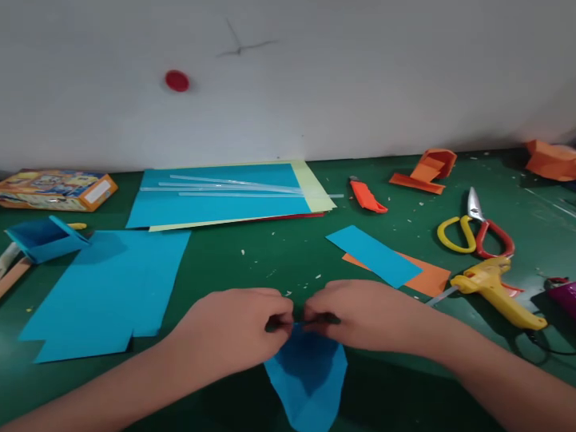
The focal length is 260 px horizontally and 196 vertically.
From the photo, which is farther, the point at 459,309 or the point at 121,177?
the point at 121,177

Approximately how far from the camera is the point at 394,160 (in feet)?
2.06

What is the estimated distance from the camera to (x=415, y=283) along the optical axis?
0.33 metres

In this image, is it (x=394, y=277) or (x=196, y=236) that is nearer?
(x=394, y=277)

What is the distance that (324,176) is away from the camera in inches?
21.57

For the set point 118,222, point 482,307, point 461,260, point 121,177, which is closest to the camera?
point 482,307

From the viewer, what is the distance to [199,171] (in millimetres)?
540

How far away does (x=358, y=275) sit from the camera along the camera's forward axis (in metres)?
0.35

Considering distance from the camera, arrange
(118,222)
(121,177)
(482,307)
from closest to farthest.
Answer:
(482,307), (118,222), (121,177)

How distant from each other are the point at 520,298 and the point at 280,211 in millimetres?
382

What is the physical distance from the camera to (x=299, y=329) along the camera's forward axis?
252 millimetres

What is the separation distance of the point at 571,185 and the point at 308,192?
22.20 inches

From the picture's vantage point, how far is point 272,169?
1.843 feet

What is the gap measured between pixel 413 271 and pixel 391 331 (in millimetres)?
194

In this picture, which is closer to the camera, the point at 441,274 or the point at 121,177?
the point at 441,274

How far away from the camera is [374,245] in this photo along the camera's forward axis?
39.1 centimetres

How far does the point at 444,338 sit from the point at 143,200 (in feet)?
1.63

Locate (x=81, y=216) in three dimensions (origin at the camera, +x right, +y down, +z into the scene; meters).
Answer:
(-0.345, 0.004, 0.443)

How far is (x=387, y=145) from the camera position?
2.038 feet

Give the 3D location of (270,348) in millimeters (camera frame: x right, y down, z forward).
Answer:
(-14, 142, 189)

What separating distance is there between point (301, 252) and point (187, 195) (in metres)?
0.25

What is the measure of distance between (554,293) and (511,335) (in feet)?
0.35

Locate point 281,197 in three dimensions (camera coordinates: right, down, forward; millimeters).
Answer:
(-11, -44, 483)
